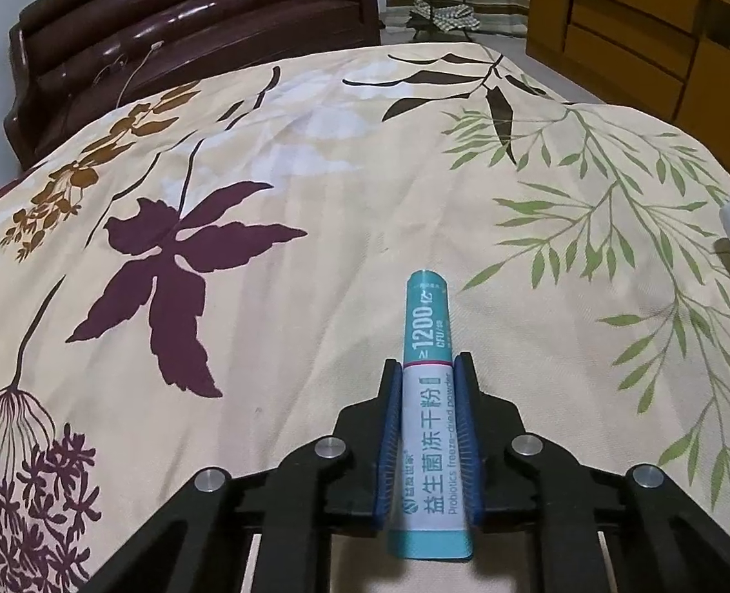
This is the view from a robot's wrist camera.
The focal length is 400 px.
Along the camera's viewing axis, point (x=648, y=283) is 13.4 cm out.
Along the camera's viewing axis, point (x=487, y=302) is 14.2 cm out.
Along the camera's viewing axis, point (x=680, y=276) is 13.2 cm out.
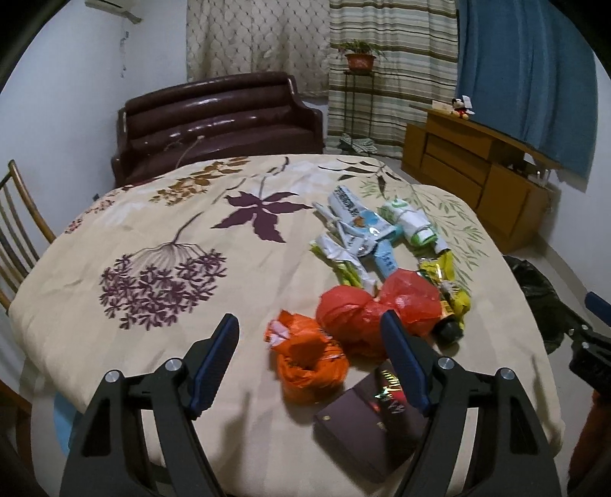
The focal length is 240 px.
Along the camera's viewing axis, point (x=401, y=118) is 202.9 cm out.
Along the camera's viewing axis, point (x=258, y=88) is 198.1 cm out.
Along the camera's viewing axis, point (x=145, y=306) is 18.0 cm out.
